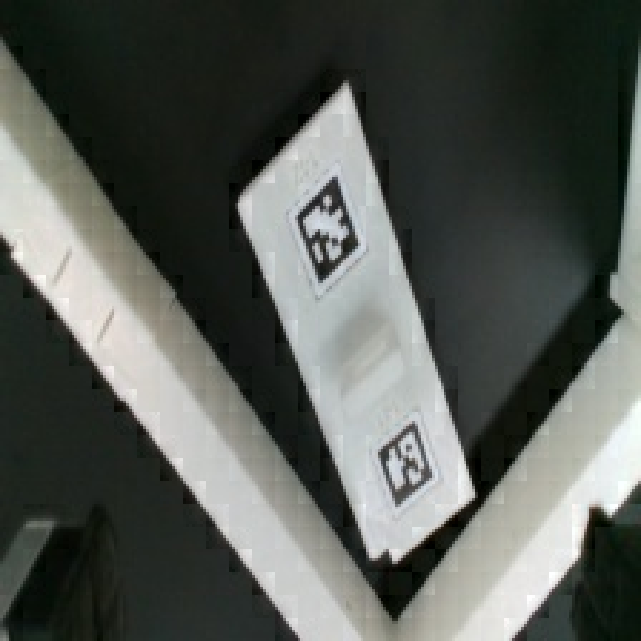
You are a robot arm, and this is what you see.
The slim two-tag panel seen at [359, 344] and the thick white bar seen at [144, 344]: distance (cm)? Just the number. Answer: 8.9
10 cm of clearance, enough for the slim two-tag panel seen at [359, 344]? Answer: Yes
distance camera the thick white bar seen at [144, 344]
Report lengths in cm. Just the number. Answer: 17.9
